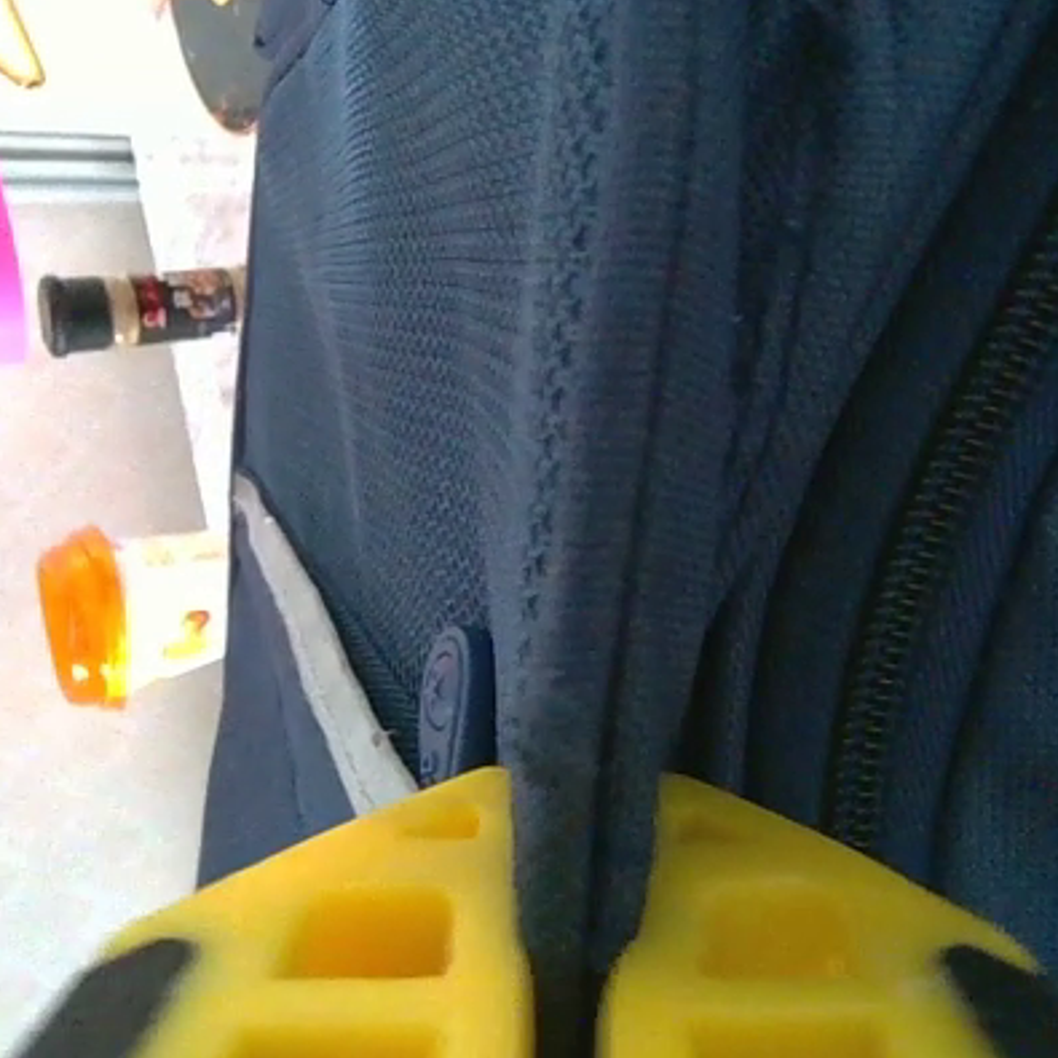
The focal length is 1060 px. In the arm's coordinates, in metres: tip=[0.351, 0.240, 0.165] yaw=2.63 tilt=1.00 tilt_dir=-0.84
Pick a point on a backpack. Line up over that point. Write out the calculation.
Backpack: pixel (432, 178)
Going straight down, the gripper lands at: (725, 778)
Gap right in the image ≈ -0.026 m
Gap up in the image ≈ 0.059 m
Image right, in the arm's axes = (cos(yaw), sin(yaw)) = (cos(2.63), sin(2.63)) = (-0.872, 0.490)
Image up, in the arm's axes = (-sin(yaw), cos(yaw)) = (-0.490, -0.872)
Move = gap right * image right + gap up * image up = -0.026 * (-0.872, 0.490) + 0.059 * (-0.490, -0.872) = (-0.006, -0.064) m
New position = tip + move = (0.351, 0.240) + (-0.006, -0.064) = (0.345, 0.176) m
Distance to move = sqrt((-0.006)^2 + (-0.064)^2) = 0.064 m
Lined up to begin with (within 0.02 m)? 0.064 >= 0.02, so no
